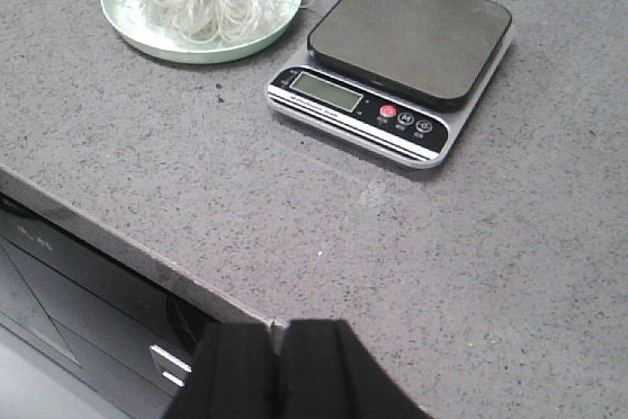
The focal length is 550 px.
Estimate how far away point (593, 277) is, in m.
0.358
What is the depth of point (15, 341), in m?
1.236
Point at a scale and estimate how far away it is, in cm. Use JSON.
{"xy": [392, 73], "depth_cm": 42.3}
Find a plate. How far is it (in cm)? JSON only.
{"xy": [161, 43], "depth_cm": 48.1}
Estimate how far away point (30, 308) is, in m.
0.865
